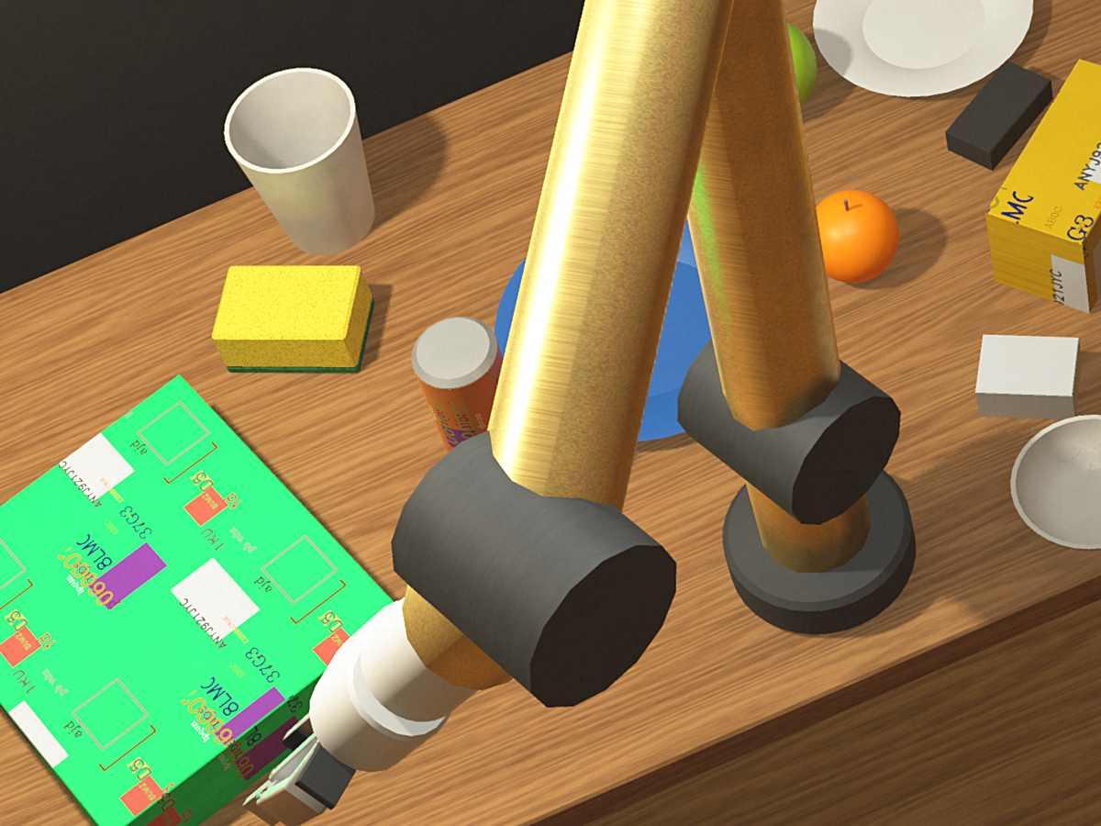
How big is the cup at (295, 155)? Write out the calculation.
Physical size ≈ 12.6 cm
Edges: (280, 72), (315, 255)
Apparent size = √((315 − 280)² + (255 − 72)²) = 186 px
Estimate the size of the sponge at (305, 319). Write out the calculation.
Physical size ≈ 10.1 cm
Edges: (216, 319), (370, 319)
Apparent size = 370 − 216 = 154 px
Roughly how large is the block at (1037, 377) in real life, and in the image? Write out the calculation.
Physical size ≈ 6.1 cm
Edges: (978, 375), (1079, 379)
Apparent size = √((1079 − 978)² + (379 − 375)²) = 101 px
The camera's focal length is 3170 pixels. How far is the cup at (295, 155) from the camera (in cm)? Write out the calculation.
Depth = focal length × physical size / apparent size = 3170 × 12.6 / 186 = 214.7 cm
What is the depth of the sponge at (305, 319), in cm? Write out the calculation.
Depth = focal length × physical size / apparent size = 3170 × 10.1 / 154 = 207.9 cm
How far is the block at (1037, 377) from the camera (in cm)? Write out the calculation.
Depth = focal length × physical size / apparent size = 3170 × 6.1 / 101 = 191.5 cm
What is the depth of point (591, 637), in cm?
137.3
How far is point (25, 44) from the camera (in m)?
2.17
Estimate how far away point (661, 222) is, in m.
1.41
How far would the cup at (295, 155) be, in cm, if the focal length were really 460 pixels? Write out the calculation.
Depth = focal length × physical size / apparent size = 460 × 12.6 / 186 = 31.2 cm
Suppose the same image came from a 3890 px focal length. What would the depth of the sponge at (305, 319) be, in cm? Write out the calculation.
Depth = focal length × physical size / apparent size = 3890 × 10.1 / 154 = 255.1 cm
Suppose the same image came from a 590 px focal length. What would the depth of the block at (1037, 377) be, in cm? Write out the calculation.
Depth = focal length × physical size / apparent size = 590 × 6.1 / 101 = 35.6 cm
